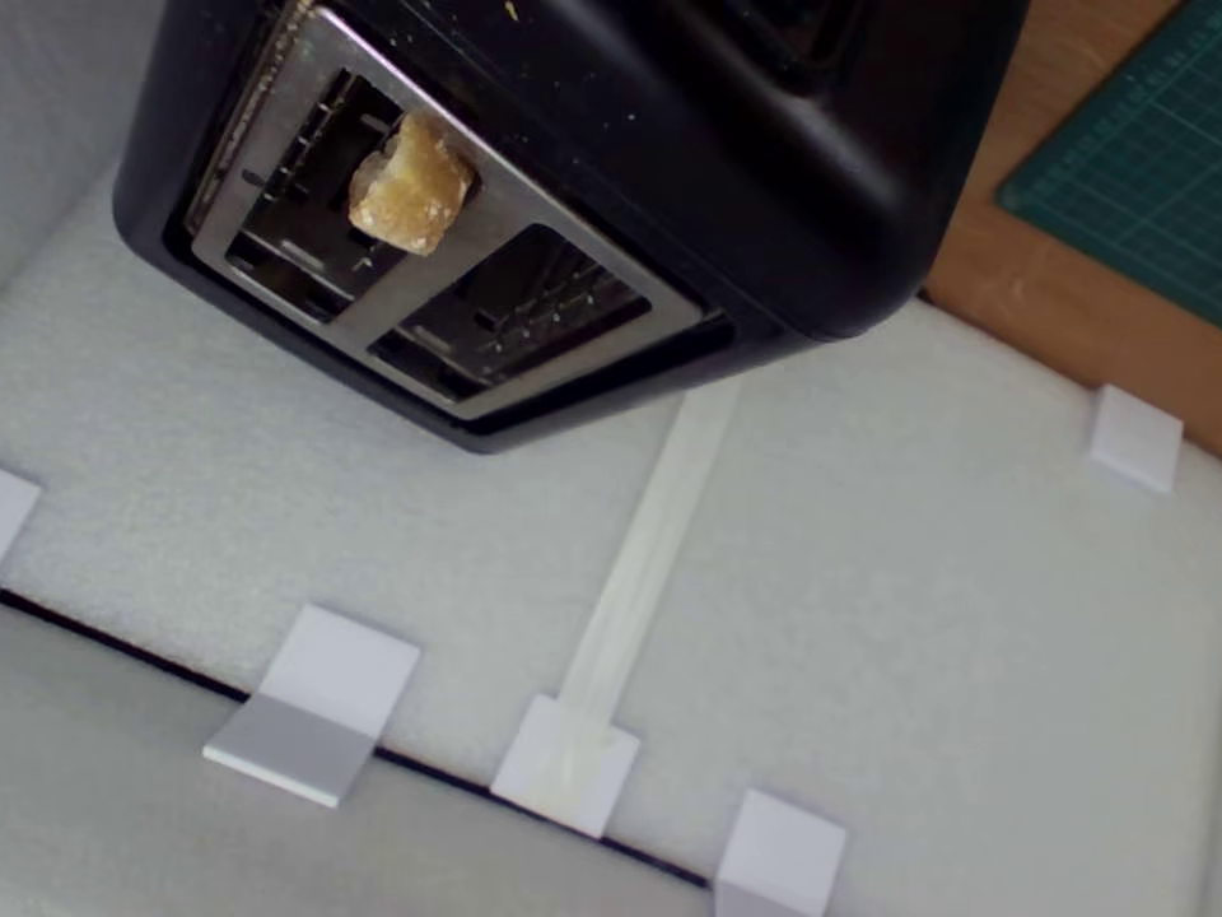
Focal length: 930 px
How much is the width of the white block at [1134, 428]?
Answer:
7.8 cm
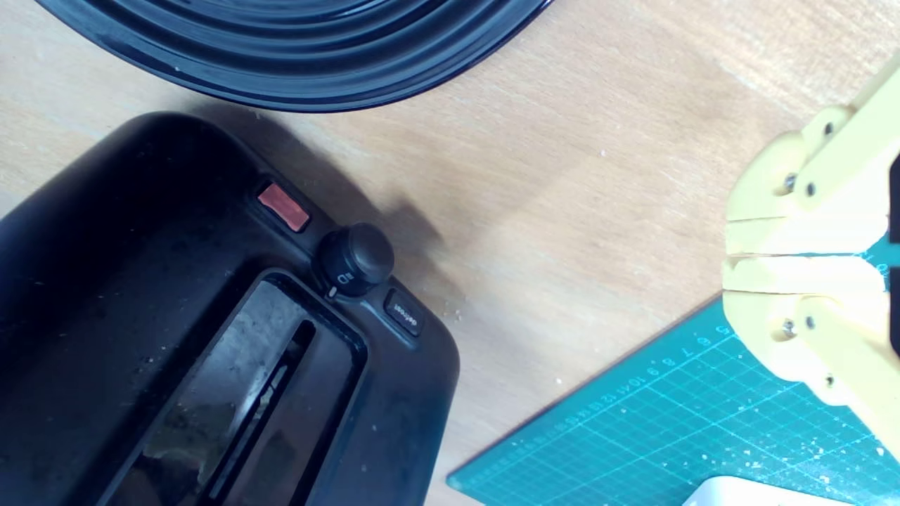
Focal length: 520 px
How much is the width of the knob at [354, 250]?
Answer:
4.0 cm
